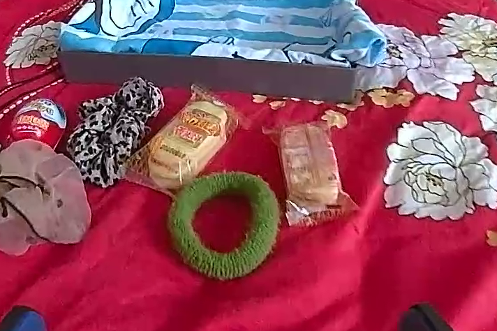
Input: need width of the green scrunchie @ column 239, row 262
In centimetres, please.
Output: 7.2 cm
